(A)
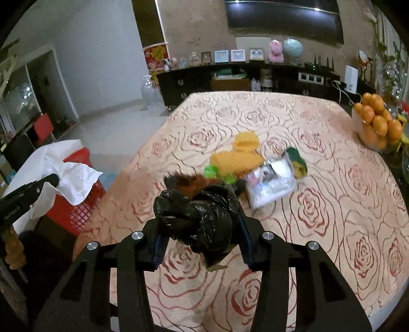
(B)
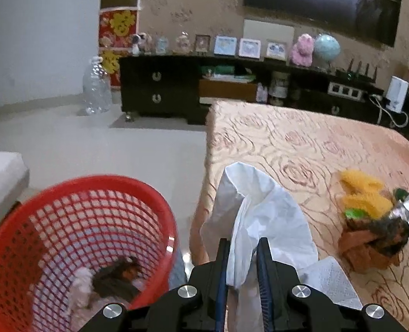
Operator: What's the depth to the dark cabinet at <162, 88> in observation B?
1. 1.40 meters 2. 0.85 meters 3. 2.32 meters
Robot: 1
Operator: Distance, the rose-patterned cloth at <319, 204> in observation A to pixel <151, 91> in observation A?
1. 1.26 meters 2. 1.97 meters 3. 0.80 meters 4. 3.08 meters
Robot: 2
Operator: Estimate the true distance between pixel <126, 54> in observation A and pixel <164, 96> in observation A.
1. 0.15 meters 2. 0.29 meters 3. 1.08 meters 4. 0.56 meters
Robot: 3
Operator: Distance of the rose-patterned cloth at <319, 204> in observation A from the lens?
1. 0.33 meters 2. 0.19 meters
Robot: 2
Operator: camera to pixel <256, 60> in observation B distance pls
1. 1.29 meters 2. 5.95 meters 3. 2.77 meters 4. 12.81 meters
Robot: 1
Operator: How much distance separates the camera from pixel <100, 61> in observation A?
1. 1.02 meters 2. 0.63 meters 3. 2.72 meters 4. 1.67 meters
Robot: 4
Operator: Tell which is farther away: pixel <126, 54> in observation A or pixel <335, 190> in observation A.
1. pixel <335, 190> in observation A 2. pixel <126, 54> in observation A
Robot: 2
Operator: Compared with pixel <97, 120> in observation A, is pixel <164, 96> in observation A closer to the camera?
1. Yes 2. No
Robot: 1
